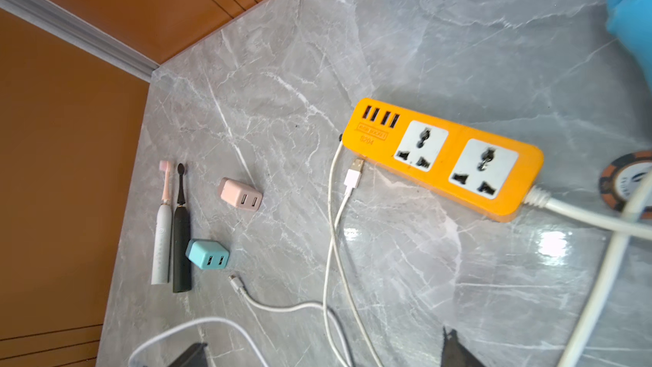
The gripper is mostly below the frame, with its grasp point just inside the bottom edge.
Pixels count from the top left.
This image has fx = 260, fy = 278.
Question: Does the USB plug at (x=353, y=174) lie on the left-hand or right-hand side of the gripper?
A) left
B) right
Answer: B

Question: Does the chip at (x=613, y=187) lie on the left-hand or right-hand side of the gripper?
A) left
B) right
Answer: B

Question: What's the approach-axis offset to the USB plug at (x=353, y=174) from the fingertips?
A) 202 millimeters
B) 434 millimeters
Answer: A

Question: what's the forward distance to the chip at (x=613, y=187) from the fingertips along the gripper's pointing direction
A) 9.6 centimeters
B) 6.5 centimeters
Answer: A

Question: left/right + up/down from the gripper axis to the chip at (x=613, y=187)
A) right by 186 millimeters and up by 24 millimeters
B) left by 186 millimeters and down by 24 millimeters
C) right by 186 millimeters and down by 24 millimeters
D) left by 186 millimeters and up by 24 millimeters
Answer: A

